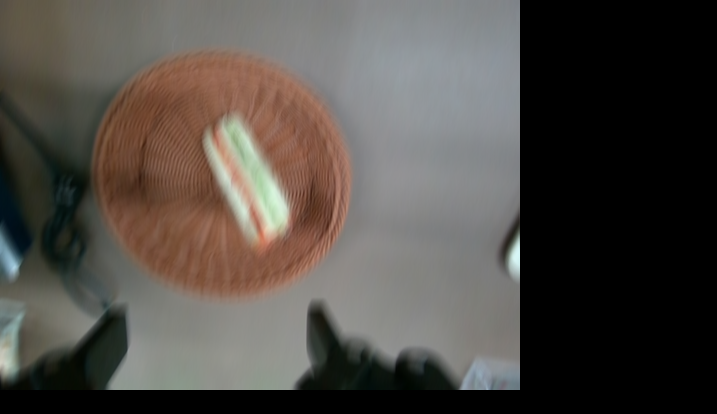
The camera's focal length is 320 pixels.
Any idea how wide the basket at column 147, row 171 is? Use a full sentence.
Width-wise, the basket at column 147, row 171 comes in at 11.3 inches.
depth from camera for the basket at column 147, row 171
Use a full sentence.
In camera coordinates, the basket at column 147, row 171 has a depth of 15.6 inches.
